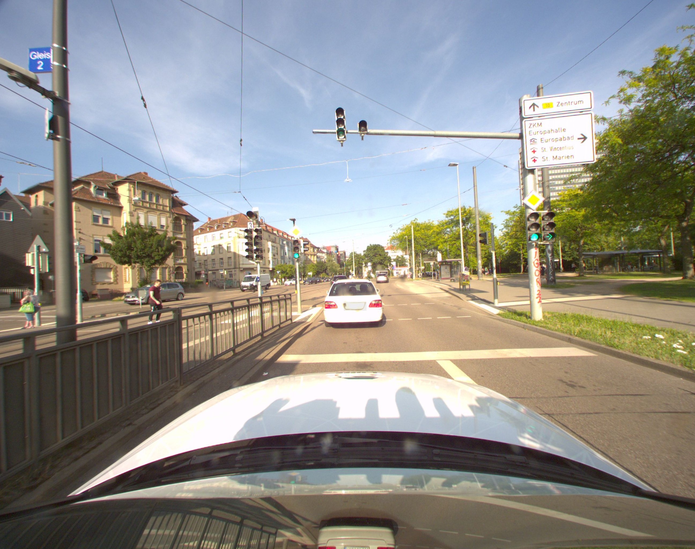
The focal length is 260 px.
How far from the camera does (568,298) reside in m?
11.4

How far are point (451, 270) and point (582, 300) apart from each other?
21.3m

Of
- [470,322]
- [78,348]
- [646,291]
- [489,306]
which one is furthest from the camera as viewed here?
[646,291]

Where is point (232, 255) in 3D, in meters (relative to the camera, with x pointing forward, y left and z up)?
(62.88, 28.93, 4.20)

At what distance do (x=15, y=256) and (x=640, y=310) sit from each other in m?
74.1

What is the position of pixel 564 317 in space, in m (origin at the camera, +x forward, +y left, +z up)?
(7.37, -6.02, -1.25)

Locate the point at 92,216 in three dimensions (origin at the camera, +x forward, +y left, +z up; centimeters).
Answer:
(3360, 3353, 721)

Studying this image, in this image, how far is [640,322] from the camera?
20.5ft

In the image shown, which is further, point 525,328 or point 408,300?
point 408,300

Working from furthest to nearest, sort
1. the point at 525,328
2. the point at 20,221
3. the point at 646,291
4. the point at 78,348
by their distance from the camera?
the point at 20,221 → the point at 646,291 → the point at 525,328 → the point at 78,348

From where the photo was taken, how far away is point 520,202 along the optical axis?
7336 millimetres

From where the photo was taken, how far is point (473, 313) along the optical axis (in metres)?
9.64

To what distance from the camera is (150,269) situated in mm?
30904

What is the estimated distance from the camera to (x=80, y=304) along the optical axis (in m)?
2.19

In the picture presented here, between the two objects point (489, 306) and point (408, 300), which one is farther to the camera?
point (408, 300)

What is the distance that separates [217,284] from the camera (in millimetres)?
65879

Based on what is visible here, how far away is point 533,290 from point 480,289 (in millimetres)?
3116

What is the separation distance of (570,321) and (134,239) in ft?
128

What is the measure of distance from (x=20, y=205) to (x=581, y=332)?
241ft

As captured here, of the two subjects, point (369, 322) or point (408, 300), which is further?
point (408, 300)

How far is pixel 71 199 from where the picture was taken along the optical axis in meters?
2.16

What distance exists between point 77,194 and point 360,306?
5920 millimetres

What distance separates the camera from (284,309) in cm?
809
